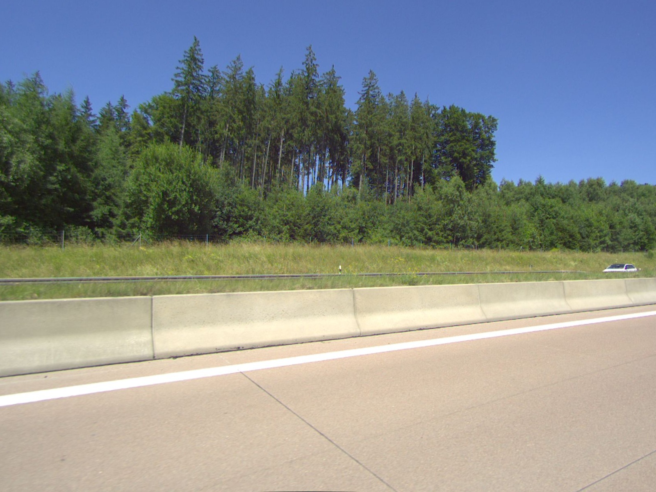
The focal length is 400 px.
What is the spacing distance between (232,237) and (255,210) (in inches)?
166

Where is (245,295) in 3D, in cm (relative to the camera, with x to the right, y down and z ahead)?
(-130, 75, 633)

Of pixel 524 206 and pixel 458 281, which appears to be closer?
pixel 458 281

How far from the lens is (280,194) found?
46.5 m

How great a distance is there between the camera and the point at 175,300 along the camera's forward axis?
5.71 meters

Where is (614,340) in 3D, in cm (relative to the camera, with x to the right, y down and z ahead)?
(487, 155, 706)

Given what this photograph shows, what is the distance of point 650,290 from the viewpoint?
46.0 feet

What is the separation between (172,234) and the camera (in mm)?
33809

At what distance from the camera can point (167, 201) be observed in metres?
33.4

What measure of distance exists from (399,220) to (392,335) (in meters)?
48.9

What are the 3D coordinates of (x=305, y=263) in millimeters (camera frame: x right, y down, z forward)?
(-1776, 1304, 31750)

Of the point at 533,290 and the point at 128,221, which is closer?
the point at 533,290

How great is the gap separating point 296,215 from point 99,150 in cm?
1965

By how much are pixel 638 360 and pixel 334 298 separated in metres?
4.54

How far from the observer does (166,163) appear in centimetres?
3512

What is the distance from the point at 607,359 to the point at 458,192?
5389 cm

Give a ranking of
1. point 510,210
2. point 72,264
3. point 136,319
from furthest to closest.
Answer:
1. point 510,210
2. point 72,264
3. point 136,319

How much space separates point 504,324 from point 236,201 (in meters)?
34.7

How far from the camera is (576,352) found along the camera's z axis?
6.19 metres

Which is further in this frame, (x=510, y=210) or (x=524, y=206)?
(x=524, y=206)

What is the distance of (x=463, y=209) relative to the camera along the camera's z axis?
56245 millimetres

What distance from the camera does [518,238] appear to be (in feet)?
215

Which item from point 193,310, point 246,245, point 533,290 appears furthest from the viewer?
point 246,245
